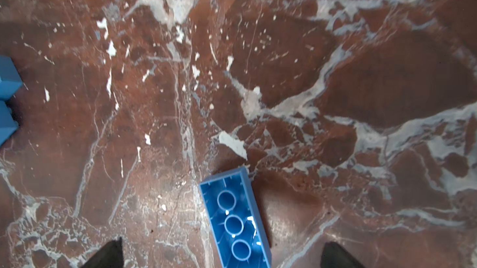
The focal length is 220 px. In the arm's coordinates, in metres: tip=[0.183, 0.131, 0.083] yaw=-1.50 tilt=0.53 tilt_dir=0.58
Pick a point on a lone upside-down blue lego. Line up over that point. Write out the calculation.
Lone upside-down blue lego: at (234, 227)
Where the gripper would land: (239, 204)
Gap right in the image ≈ -0.004 m
Gap up in the image ≈ -0.015 m
Image right, in the arm's axes = (cos(yaw), sin(yaw)) = (cos(-1.50), sin(-1.50)) = (0.071, -0.997)
Image up, in the arm's axes = (-sin(yaw), cos(yaw)) = (0.997, 0.071)
Move = gap right · image right + gap up · image up = -0.004 · (0.071, -0.997) + (-0.015) · (0.997, 0.071) = (-0.015, 0.003) m
Target = tip + move = (0.183, 0.131) + (-0.015, 0.003) = (0.168, 0.134) m
Distance to move = √((-0.015)² + 0.003²) = 0.015 m
Lined up before the move (within 0.02 m)? 0.015 < 0.02, so yes
